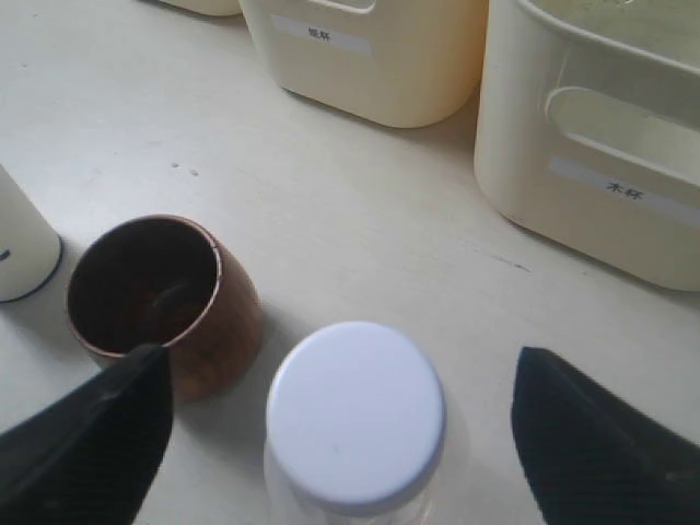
Q1. Moving sideways, through which edge could the wooden cup located at (x=165, y=301) leave the frame only after the longer trip: left or right?
A1. Right

Q2. If the camera's far clipping plane were pulled steadily inward, which of the white cap located at (x=358, y=411) or the wooden cup located at (x=165, y=301) would get clipped first?
A2. The wooden cup

Q3. Would shifting the white cap located at (x=358, y=411) to the left, in the camera's view, reduce its clearance from the wooden cup located at (x=165, y=301)?
A3. Yes

Q4. Split the photo with one vertical cut so the paper cup located at (x=16, y=249) and the white cap located at (x=358, y=411) land in different parts: is the paper cup located at (x=16, y=249) in the right or left part?
A4. Left

Q5. Which gripper side, left or right, should face away from the paper cup located at (x=16, y=249) for a sideways push, as the camera sees it?
A5. Right

Q6. Cropping slivers off the image's lower edge, which object is lost sooner, the white cap located at (x=358, y=411) or the paper cup located at (x=16, y=249)?
A6. The white cap

